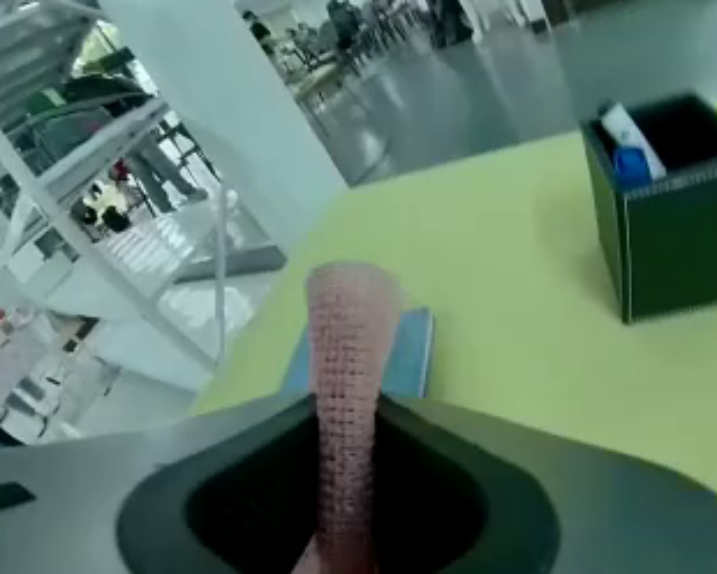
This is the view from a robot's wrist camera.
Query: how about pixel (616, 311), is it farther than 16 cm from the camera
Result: yes
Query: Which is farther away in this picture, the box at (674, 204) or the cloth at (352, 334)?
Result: the box
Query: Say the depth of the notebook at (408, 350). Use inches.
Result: around 11.6 in
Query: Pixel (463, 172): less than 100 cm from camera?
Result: yes
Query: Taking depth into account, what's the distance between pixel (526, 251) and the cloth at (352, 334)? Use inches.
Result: around 10.3 in
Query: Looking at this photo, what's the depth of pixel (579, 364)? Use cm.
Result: around 22.2 cm
